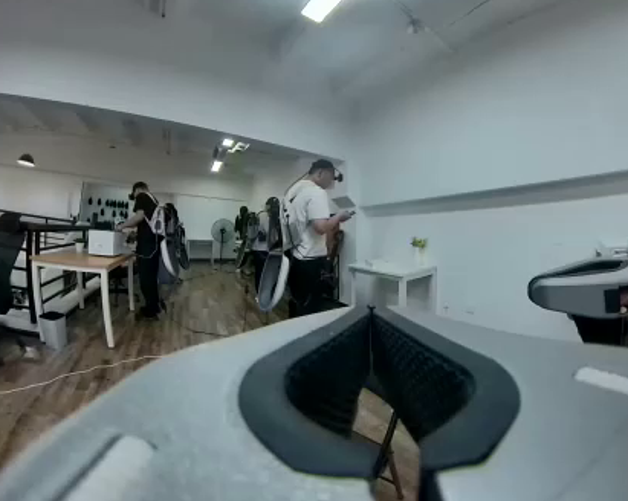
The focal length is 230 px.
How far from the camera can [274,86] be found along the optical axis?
2.569 meters

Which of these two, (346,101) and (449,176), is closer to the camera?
(449,176)

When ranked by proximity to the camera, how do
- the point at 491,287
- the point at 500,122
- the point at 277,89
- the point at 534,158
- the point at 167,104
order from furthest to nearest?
1. the point at 277,89
2. the point at 167,104
3. the point at 491,287
4. the point at 500,122
5. the point at 534,158

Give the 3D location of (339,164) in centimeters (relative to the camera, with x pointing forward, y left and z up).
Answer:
(328.5, -36.3, 129.2)

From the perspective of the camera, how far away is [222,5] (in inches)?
69.55

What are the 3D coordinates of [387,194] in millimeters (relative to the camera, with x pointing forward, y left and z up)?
(2716, -908, 685)

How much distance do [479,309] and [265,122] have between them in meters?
3.176

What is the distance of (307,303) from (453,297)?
1460 mm

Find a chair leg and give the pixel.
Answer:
(385, 449)

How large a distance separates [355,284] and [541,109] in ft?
8.675

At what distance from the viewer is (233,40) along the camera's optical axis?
7.197 feet

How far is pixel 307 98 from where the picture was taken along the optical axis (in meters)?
2.804

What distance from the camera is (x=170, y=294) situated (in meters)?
4.125

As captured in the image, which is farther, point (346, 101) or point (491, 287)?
point (346, 101)

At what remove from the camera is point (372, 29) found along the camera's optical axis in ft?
5.649

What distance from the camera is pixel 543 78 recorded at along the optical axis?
0.955 meters

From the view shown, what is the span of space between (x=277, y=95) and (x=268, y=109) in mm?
254

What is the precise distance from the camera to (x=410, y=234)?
8.396 feet
